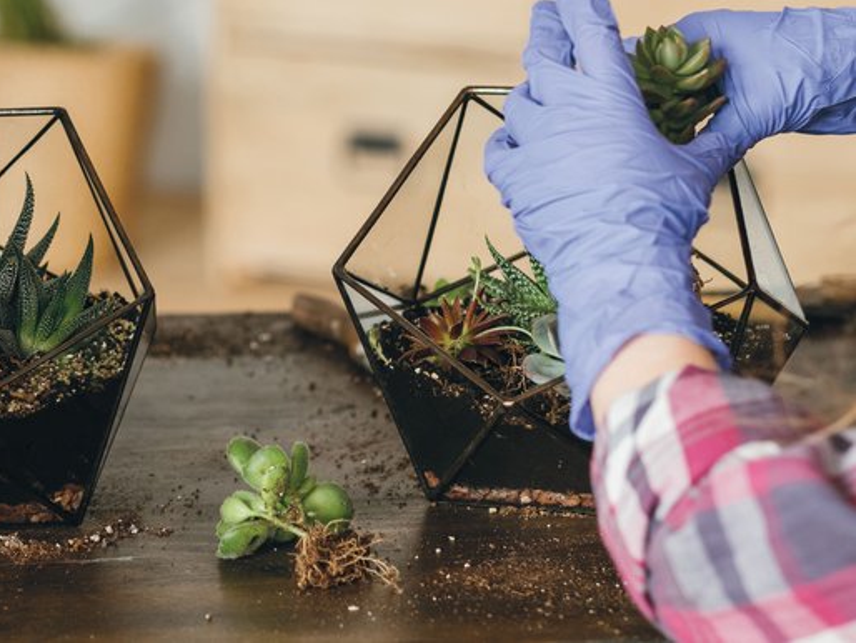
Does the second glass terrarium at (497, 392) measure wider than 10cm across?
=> Yep.
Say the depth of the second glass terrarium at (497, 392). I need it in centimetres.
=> 94.5
